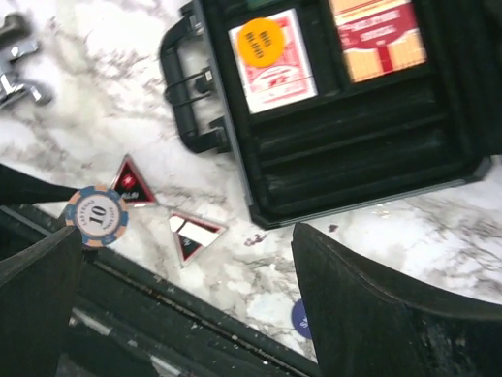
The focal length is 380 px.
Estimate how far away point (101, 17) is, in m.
0.449
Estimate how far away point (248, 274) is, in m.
0.423
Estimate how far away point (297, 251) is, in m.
0.142
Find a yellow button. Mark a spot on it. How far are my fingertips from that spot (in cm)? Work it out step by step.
Where the fingertips would meet: pixel (186, 234), depth ≈ 14.9 cm
Yellow button: pixel (260, 37), depth ≈ 38.0 cm
Ahead = object depth − fingertip depth = 38.0 − 14.9 = 23.1 cm
Right of the fingertips ≈ 6.5 cm
Down from the fingertips ≈ -16.7 cm
Straight-line distance = √(ahead² + right² + down²) = √(23.1² + 6.5² + (-16.7)²) = 29.2 cm
